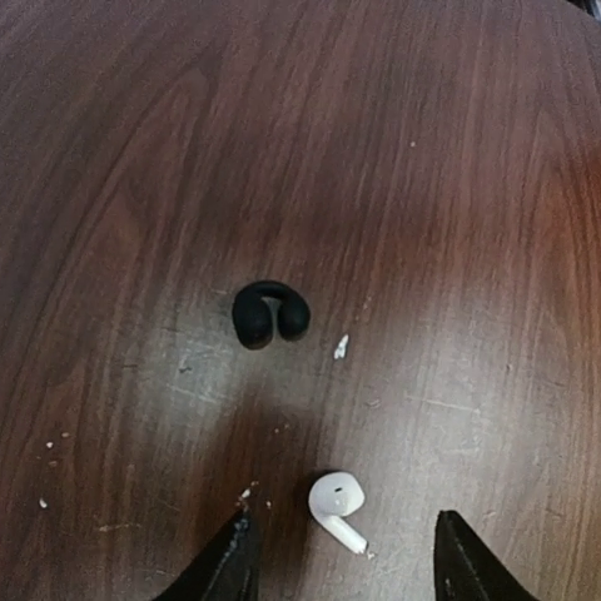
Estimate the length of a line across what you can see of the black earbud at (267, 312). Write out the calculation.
Real size ≈ 2.5 cm
Edges: (232, 321), (306, 304)
Size in pixels = √((306 − 232)² + (321 − 304)²) = 76 px
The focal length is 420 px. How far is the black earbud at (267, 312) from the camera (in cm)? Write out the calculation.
Distance from the camera = focal length × real size ÷ size in pixels = 420 × 2.5 ÷ 76 = 13.8 cm
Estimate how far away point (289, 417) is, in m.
0.14
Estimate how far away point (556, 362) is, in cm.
17.1
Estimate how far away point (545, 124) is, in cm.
21.1
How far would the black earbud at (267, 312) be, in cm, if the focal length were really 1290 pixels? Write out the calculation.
Distance from the camera = focal length × real size ÷ size in pixels = 1290 × 2.5 ÷ 76 = 42.4 cm
